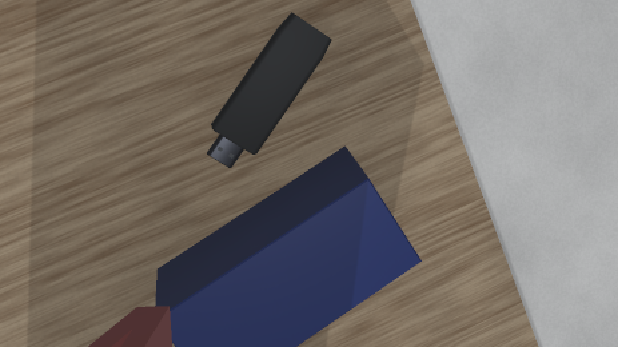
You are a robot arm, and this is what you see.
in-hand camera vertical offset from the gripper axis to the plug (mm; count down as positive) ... -5
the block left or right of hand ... left
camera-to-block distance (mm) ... 234
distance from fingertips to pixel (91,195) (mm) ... 154
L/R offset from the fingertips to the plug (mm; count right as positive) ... -42
